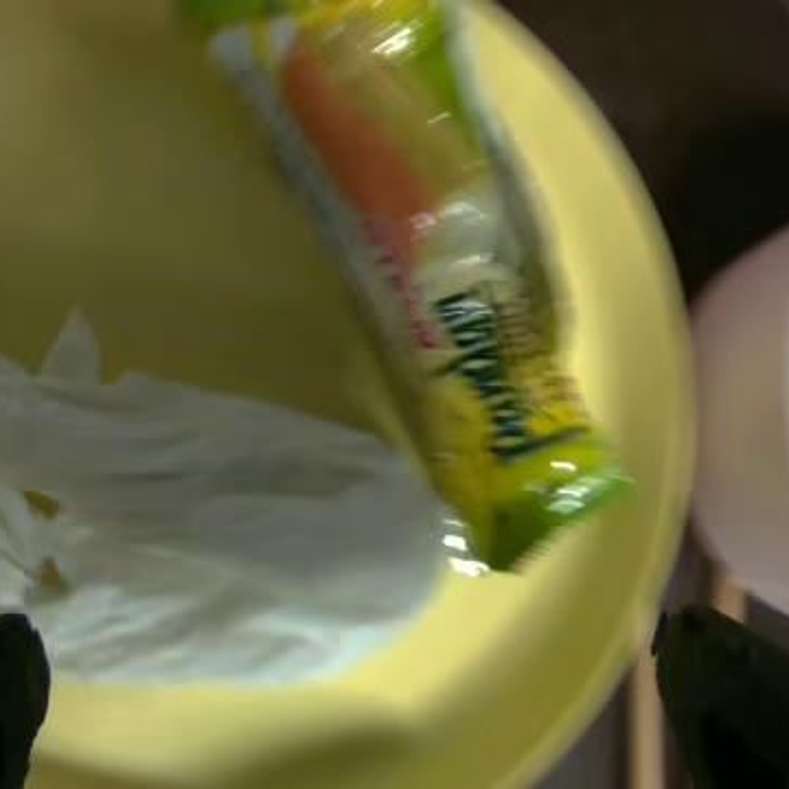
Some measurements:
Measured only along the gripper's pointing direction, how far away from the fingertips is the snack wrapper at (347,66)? roughly 8 cm
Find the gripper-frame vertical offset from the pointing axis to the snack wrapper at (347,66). up 7 cm
